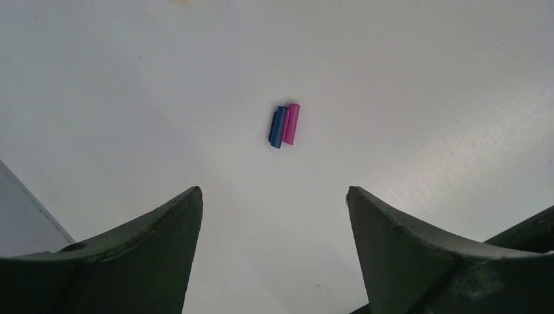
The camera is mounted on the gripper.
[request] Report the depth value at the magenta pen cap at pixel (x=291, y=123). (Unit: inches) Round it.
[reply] 11 in
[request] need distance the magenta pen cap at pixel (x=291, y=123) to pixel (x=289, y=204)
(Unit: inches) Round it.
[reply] 4 in
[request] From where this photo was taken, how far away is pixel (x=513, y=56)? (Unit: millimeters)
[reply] 244 mm
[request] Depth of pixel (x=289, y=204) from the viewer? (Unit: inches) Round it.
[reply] 12 in
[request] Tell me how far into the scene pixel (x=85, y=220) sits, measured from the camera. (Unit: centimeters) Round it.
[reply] 36 cm
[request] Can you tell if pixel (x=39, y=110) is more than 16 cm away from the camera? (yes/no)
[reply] Yes
